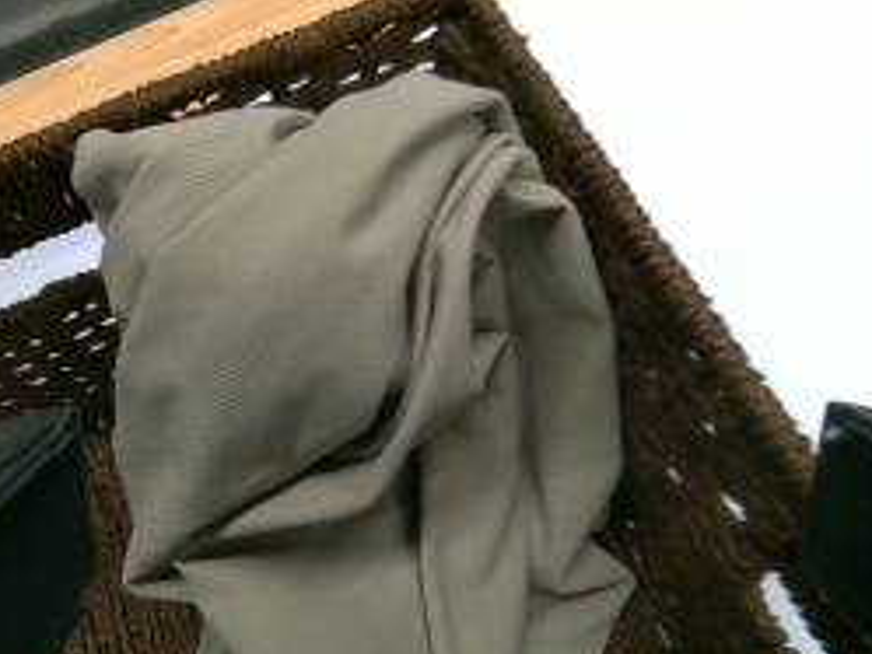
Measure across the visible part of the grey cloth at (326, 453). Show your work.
Actual size ≈ 11.6 cm
Opposite edges: (123, 479), (613, 418)
Size in pixels = sqrt((613 - 123)^2 + (479 - 418)^2) = 494 px
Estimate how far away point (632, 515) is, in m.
0.22
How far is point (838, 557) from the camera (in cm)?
8.8
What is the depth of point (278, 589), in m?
0.17
